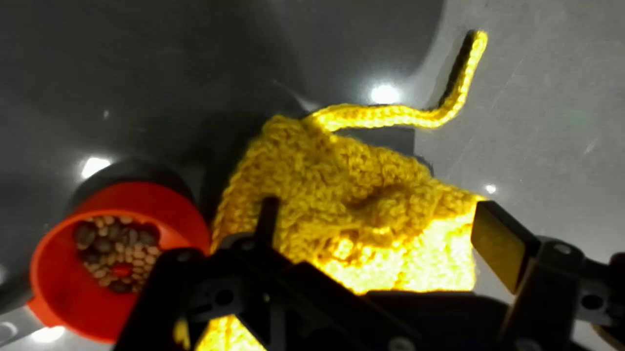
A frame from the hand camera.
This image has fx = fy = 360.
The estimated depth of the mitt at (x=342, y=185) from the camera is 17.5 cm.
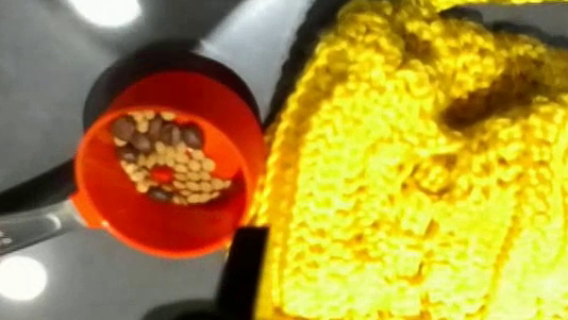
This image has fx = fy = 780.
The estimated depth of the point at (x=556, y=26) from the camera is 30.1 cm.
